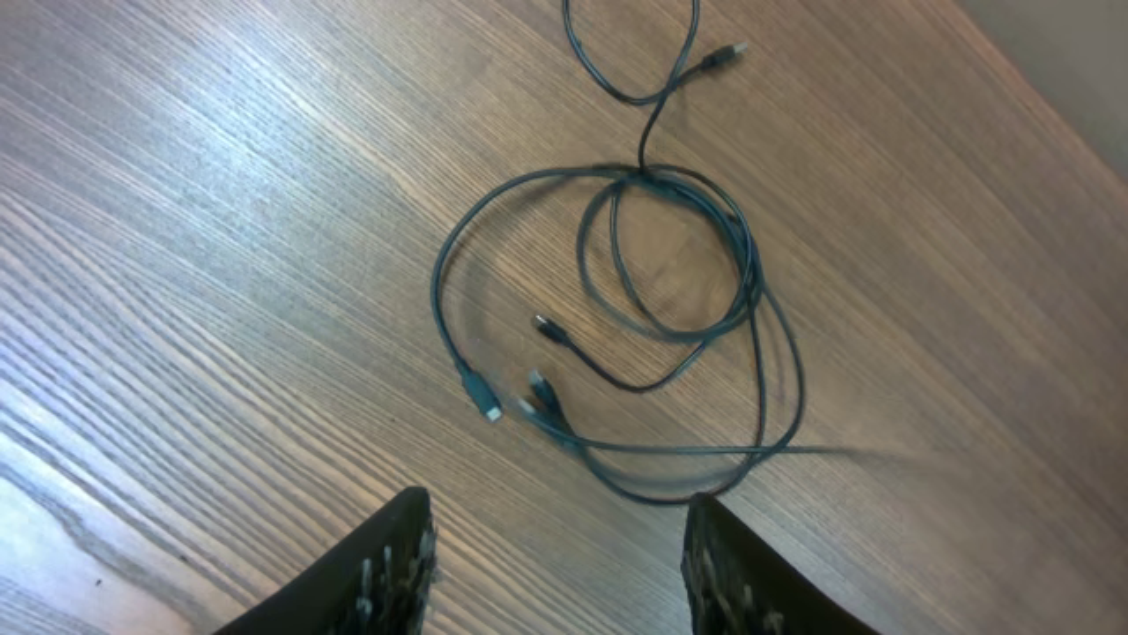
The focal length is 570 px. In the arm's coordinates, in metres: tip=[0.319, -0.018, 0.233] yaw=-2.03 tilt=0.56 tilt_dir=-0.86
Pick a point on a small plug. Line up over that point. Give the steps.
Small plug: pixel (723, 55)
Where the gripper would land: (460, 398)
Offset right in the image ≈ 0.168 m
Offset up in the image ≈ 0.227 m
Image right, in the arm's axes = (cos(yaw), sin(yaw)) = (cos(-2.03), sin(-2.03)) = (-0.443, -0.896)
Image up, in the arm's axes = (-sin(yaw), cos(yaw)) = (0.896, -0.443)
Move = offset right · image right + offset up · image up = 0.168 · (-0.443, -0.896) + 0.227 · (0.896, -0.443) = (0.129, -0.251) m
Target = tip + move = (0.319, -0.018) + (0.129, -0.251) = (0.448, -0.269) m
Length of the move = √(0.129² + (-0.251)²) = 0.282 m
Lined up before the move (within 0.02 m)? 0.282 ≥ 0.02, so no
